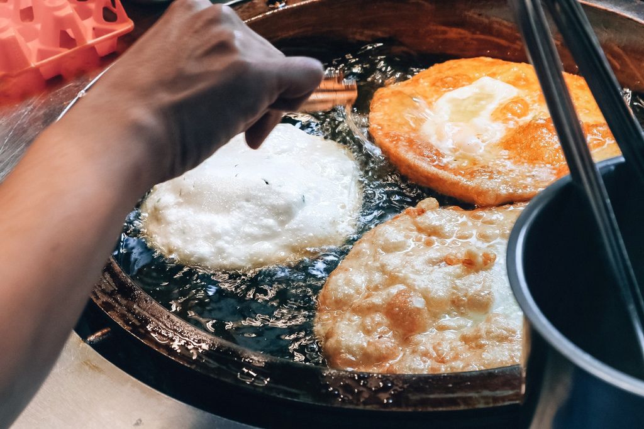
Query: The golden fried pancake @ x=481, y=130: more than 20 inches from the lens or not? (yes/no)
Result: yes
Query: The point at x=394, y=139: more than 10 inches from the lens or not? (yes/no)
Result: yes
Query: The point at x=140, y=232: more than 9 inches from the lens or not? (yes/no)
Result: yes
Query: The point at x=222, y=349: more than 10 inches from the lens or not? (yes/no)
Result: yes
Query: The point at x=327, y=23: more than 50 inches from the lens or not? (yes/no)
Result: no
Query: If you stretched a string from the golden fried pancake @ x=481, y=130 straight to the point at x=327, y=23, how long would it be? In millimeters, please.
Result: 166
